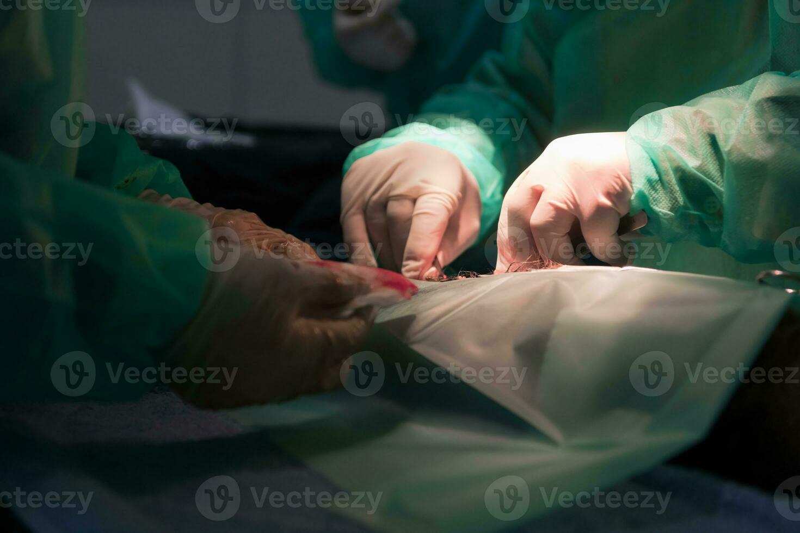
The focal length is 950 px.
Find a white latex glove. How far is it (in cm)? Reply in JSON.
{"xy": [272, 313], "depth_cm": 67.5}
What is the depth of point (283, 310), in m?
0.679
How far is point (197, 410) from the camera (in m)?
0.712
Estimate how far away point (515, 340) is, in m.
0.709
